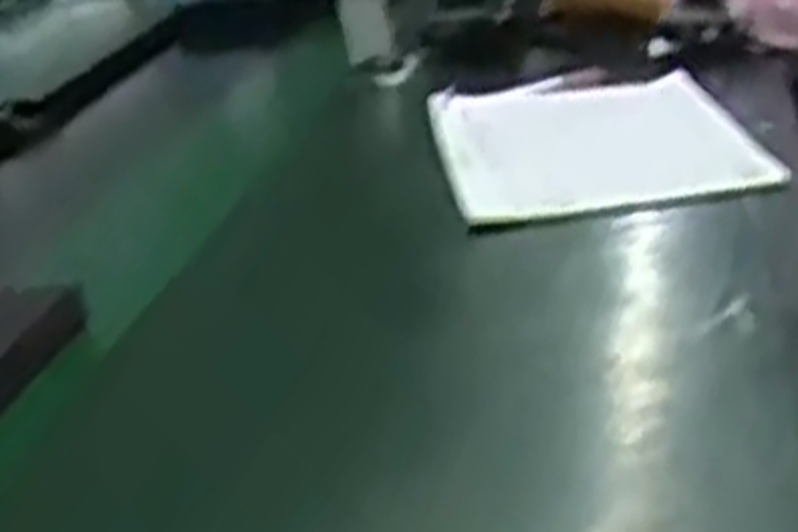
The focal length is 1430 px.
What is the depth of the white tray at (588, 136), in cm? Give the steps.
Edges: (457, 206), (779, 159)
True size ≈ 22.7 cm
Size in the image = √((779 - 457)² + (206 - 159)²) = 325 px
Distance from the camera = focal length × true size / size in the image = 1430 × 22.7 / 325 = 99.9 cm
